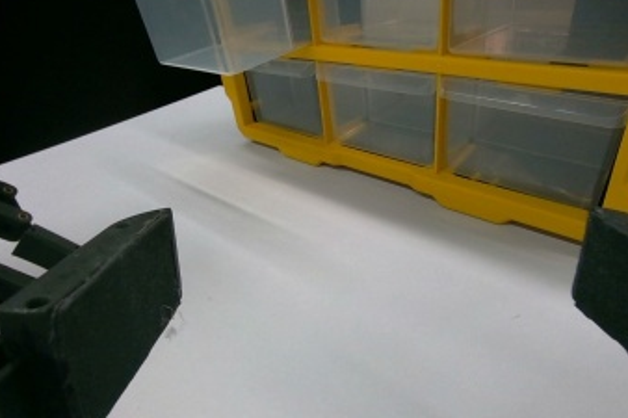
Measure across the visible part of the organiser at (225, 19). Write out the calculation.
True size ~ 13.6 cm
Edges: (145, 23), (307, 23)
Size in the image = 307 - 145 = 162 px
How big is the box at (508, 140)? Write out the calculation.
True size ~ 10.9 cm
Edges: (449, 133), (613, 154)
Size in the image = sqrt((613 - 449)**2 + (154 - 133)**2) = 165 px
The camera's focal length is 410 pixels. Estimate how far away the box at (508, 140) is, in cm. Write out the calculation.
Distance = focal length * true size / size in the image = 410 * 10.9 / 165 = 27.1 cm
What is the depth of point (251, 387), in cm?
21.2
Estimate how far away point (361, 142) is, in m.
0.382
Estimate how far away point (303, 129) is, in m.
0.425
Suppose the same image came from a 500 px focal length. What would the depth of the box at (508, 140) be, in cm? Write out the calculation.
Distance = focal length * true size / size in the image = 500 * 10.9 / 165 = 33.0 cm
